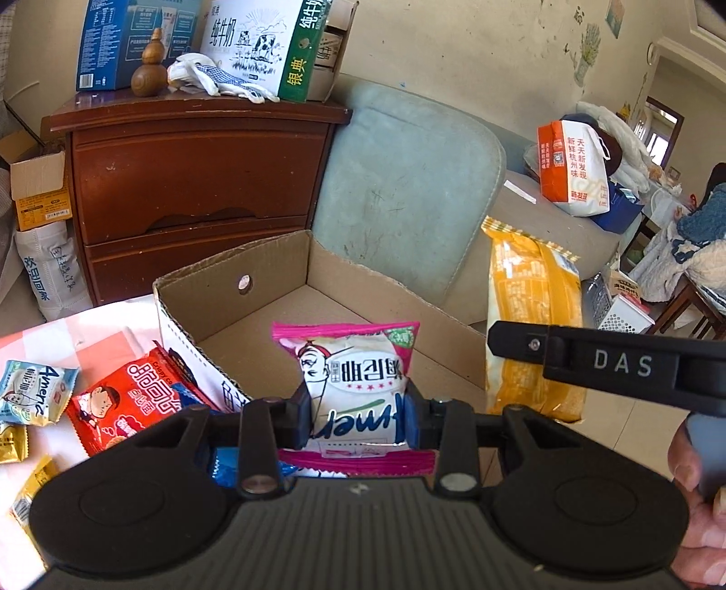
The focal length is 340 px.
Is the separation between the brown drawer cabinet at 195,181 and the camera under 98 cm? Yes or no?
Yes
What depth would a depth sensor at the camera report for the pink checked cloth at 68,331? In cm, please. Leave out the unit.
24.5
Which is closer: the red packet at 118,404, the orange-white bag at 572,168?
red packet
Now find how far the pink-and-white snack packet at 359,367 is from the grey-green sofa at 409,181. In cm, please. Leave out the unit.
39.4
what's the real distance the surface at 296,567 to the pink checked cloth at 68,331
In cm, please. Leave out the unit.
34.8
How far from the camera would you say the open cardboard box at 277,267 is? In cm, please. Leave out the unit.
34.1
